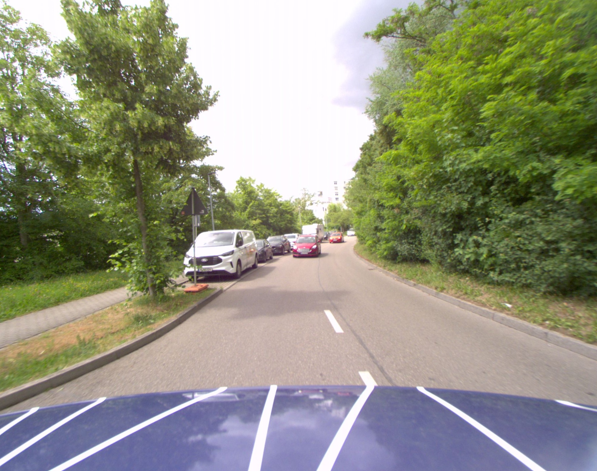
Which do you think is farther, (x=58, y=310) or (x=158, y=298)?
(x=58, y=310)

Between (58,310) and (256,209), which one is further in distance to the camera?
(256,209)

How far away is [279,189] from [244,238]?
36.1m

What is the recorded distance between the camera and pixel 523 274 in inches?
219

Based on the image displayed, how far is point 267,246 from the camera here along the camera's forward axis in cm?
1787

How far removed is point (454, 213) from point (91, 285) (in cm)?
1090

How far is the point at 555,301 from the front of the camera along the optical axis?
481 centimetres

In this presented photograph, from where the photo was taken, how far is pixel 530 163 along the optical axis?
559cm

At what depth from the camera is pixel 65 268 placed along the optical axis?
40.2 ft

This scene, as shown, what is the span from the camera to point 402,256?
11.0m

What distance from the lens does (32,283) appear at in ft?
34.5

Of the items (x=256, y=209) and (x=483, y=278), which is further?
(x=256, y=209)

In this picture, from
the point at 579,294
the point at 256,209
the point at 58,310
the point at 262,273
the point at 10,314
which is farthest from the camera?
the point at 256,209

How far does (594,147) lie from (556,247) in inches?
61.9

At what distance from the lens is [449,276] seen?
7987 millimetres

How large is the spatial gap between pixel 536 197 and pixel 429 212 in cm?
367

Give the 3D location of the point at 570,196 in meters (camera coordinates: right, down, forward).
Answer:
(3.48, -0.50, 4.04)

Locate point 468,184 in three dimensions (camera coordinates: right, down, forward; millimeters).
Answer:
(3357, -1004, 6090)

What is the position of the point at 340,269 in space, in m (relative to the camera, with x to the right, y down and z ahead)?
(2.01, 1.73, 14.57)

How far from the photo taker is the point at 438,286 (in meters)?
7.62

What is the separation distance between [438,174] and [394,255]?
492 centimetres

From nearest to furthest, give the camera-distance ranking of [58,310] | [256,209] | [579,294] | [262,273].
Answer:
1. [579,294]
2. [58,310]
3. [262,273]
4. [256,209]

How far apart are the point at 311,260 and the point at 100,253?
12.5 metres
